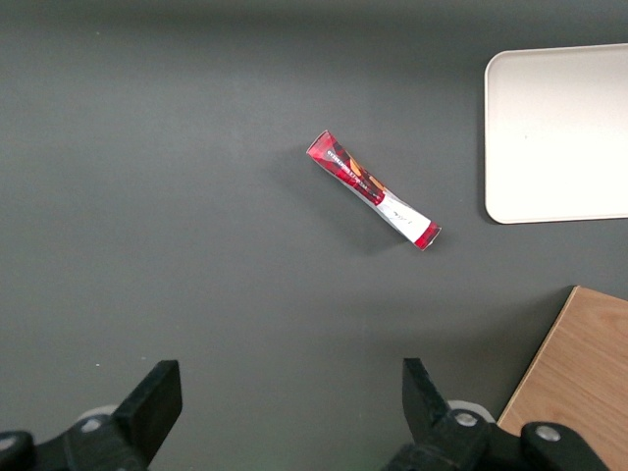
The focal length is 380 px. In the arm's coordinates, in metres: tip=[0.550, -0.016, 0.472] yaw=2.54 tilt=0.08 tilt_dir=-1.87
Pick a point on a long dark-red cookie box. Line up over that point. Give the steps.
Long dark-red cookie box: at (374, 189)
Going straight down, the gripper lands at: (315, 246)
Error right in the image ≈ 0.082 m
Error up in the image ≈ 0.088 m
Image right, in the arm's axes = (cos(yaw), sin(yaw)) = (cos(2.54), sin(2.54)) = (-0.824, 0.566)
Image up, in the arm's axes = (-sin(yaw), cos(yaw)) = (-0.566, -0.824)
Move = error right × image right + error up × image up = 0.082 × (-0.824, 0.566) + 0.088 × (-0.566, -0.824) = (-0.117, -0.026) m
Target = tip + move = (0.550, -0.016) + (-0.117, -0.026) = (0.433, -0.042) m
Length of the move = √((-0.117)² + (-0.026)²) = 0.120 m
Lined up already (within 0.02 m)? 0.120 ≥ 0.02, so no
